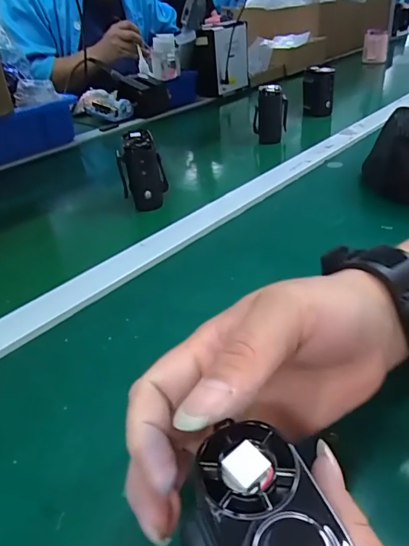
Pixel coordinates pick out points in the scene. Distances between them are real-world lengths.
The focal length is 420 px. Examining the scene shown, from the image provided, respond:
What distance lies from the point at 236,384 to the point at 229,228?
332 mm

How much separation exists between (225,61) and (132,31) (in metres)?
0.36

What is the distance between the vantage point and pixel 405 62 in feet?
4.08

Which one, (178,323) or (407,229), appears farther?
(407,229)

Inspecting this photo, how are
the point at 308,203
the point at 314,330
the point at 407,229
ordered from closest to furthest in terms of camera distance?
the point at 314,330 < the point at 407,229 < the point at 308,203

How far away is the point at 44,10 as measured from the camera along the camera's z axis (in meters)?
1.20

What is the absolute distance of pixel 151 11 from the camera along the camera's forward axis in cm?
144.2

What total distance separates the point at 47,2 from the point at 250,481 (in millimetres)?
1415

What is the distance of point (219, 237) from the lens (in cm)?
44.5

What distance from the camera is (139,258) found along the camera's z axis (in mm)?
426

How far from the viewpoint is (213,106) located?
1.04 meters

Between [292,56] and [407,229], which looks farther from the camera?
[292,56]

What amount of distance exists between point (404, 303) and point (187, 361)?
0.11 metres

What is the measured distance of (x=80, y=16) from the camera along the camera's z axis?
48.97 inches

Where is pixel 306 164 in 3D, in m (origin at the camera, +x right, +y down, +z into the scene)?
(0.146, -0.155, 0.604)

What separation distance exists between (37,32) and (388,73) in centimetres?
103.1

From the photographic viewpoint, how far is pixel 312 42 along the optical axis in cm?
123.1

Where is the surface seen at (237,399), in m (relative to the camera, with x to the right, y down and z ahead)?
(0.011, 0.043, 0.143)

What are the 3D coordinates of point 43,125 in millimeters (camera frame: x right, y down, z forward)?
(-288, -264, 758)

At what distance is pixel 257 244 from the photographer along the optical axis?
0.42 meters

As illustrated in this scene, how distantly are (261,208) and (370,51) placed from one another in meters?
1.07

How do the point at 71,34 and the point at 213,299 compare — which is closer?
the point at 213,299

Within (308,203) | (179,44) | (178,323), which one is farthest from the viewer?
(179,44)
